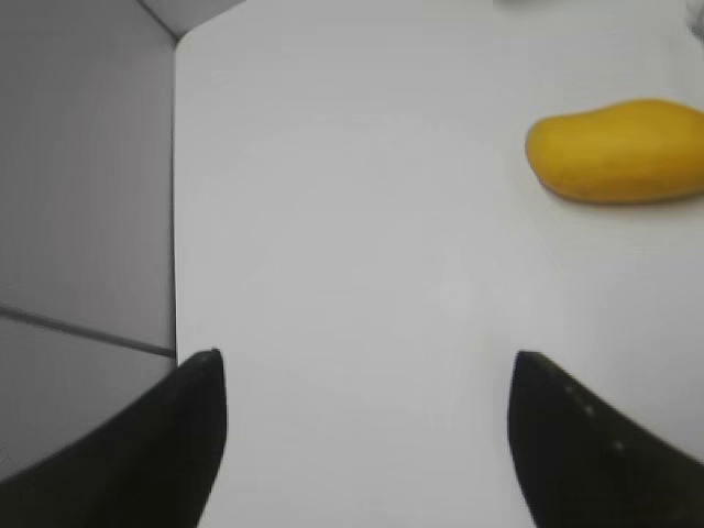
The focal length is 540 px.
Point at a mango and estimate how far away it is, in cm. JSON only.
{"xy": [618, 150], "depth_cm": 31.9}
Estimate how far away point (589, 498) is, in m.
0.08
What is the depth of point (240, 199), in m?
0.50
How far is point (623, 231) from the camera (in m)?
0.35
